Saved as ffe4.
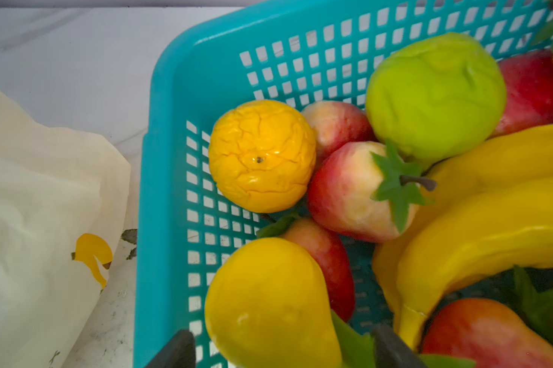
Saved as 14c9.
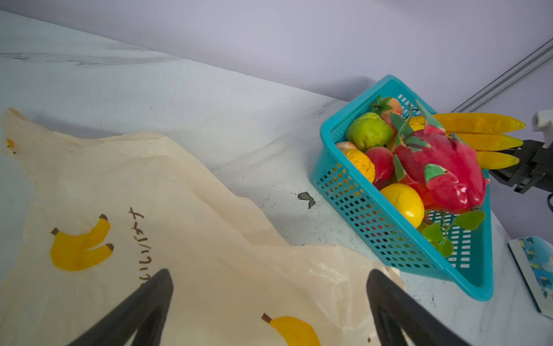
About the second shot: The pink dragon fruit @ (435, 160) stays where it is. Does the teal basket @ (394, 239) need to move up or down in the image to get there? up
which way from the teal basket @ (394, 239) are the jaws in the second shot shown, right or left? left
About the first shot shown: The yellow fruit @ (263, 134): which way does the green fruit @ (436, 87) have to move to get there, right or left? left
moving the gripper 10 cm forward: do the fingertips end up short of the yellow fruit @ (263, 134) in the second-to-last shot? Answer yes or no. no
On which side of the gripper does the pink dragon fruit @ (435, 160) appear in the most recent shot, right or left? right
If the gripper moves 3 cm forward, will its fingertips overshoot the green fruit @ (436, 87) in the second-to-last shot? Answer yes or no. no
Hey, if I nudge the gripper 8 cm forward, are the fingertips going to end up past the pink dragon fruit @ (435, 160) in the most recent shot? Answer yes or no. no
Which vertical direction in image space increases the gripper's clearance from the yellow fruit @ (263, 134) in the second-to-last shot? down
